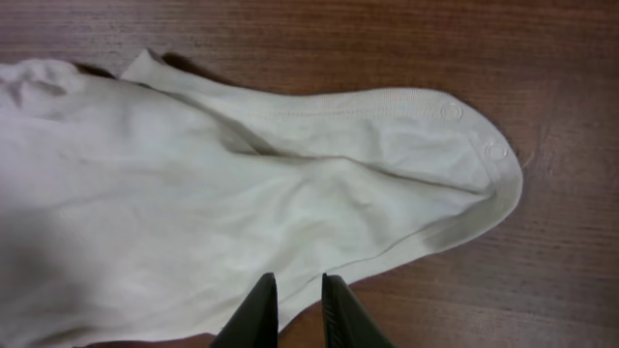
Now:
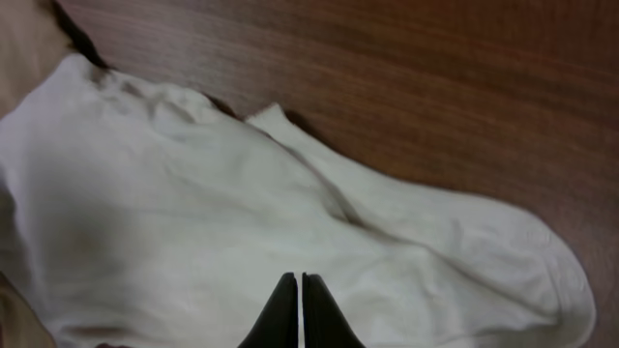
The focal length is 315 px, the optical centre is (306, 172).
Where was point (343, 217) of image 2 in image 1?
[252, 151]
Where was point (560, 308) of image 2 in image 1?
[491, 180]
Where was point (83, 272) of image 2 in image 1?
[23, 284]
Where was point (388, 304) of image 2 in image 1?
[325, 227]
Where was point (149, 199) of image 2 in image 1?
[59, 191]
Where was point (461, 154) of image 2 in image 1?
[354, 47]
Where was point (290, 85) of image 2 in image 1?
[157, 24]
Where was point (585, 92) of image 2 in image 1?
out of view
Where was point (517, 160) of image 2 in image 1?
[413, 37]
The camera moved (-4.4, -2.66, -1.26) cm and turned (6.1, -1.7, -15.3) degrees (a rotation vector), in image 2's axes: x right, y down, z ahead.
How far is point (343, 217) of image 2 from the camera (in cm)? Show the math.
Same point in image 1: (252, 151)
Lens distortion: small
Corrected for the turn = (252, 151) rotated by (-6.1, 1.7, 15.3) degrees = (265, 172)
Parallax in x = 265 - 343 = -78 px
Pixels from centre = 265 - 306 = -41 px
Depth = (focal length * move right - pixels from centre * move ahead) / parallax = (315 * (-4.4) - (-41) * (-1.26)) / (-78) = (-1386 - 51.66) / (-78) = -1437.66 / (-78) = 18.4 cm
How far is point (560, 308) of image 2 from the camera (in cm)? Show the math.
Same point in image 1: (491, 180)
Lens distortion: small
Corrected for the turn = (491, 180) rotated by (-6.1, 1.7, 15.3) degrees = (493, 266)
Parallax in x = 493 - 560 = -67 px
Pixels from centre = 493 - 306 = 187 px
Depth = (focal length * move right - pixels from centre * move ahead) / parallax = (315 * (-4.4) - 187 * (-1.26)) / (-67) = (-1386 - (-235.62)) / (-67) = -1150.38 / (-67) = 17.2 cm
